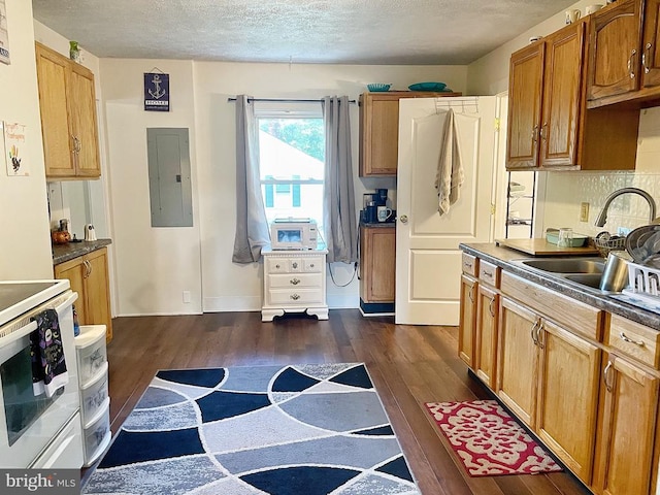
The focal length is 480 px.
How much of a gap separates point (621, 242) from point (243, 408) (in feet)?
7.51

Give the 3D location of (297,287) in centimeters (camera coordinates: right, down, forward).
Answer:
(-31, 38, 457)

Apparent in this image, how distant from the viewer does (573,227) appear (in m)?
3.05

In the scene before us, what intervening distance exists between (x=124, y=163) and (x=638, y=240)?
4251mm

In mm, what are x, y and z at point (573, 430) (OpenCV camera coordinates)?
(1028, 772, 2004)

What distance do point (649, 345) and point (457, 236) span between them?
270 centimetres

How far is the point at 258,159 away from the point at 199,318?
65.8 inches

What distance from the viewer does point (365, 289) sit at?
468 centimetres

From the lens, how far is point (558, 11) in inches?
127

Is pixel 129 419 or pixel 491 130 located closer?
pixel 129 419

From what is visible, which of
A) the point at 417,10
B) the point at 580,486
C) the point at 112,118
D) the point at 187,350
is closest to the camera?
the point at 580,486

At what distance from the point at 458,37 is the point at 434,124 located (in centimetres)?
70

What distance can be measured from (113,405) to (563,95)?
313 centimetres

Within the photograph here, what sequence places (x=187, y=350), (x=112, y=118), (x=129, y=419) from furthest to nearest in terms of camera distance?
(x=112, y=118)
(x=187, y=350)
(x=129, y=419)

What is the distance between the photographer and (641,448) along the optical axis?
1.62 meters

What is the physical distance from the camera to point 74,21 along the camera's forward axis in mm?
3359

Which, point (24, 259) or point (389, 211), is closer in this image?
point (24, 259)

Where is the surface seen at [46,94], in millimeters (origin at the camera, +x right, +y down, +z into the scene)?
(-1739, -941, 2920)

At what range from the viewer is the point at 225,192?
4766 millimetres

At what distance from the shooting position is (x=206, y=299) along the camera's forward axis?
4875 millimetres

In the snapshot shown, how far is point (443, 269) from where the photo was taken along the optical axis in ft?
14.1

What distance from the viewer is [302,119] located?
4.79 meters

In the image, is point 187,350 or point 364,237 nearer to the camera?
point 187,350
